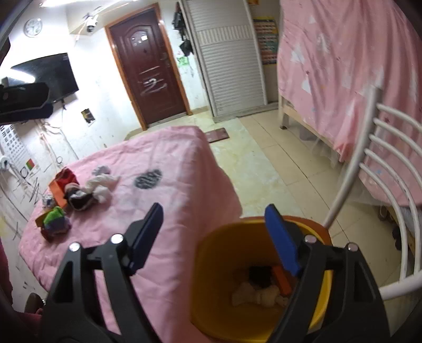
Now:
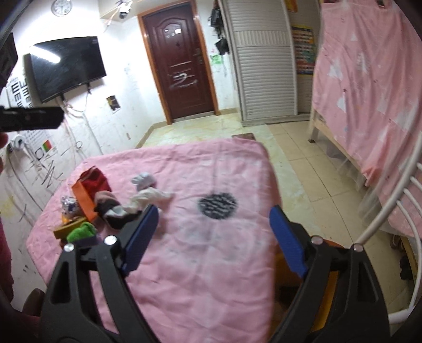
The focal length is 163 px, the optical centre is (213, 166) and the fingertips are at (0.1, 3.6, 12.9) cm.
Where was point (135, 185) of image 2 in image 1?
[94, 175]
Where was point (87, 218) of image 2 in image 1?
[59, 206]
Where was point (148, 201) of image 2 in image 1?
[99, 183]
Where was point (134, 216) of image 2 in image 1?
[90, 195]
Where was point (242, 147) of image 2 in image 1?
[177, 132]
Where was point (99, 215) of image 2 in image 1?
[67, 201]
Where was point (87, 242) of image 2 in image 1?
[58, 222]
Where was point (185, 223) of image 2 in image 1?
[123, 195]
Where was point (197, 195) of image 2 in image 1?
[135, 175]
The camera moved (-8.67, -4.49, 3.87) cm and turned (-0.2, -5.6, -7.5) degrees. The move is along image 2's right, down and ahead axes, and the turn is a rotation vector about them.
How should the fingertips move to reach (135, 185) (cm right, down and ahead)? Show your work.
In image 1: (94, 175)
Lens distortion: too large to triangulate
Estimated depth ≈ 25.7 cm
Right of the camera ≈ -13.5 cm
Down from the camera ≈ 3.3 cm
Offset = (right, down, depth) - fingertips = (-13.5, 3.3, 25.7) - (0.1, 3.6, 12.9) = (-13.6, -0.3, 12.8) cm
Between the fingers? no
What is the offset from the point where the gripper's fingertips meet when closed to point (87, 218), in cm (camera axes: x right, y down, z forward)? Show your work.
In image 1: (59, 206)
Lens distortion: too large to triangulate
Estimated depth ≈ 20.0 cm
Right of the camera ≈ -21.1 cm
Down from the camera ≈ 8.6 cm
Offset = (right, down, depth) - fingertips = (-21.1, 8.6, 20.0) - (0.1, 3.6, 12.9) = (-21.2, 5.0, 7.1) cm
Between the fingers? no
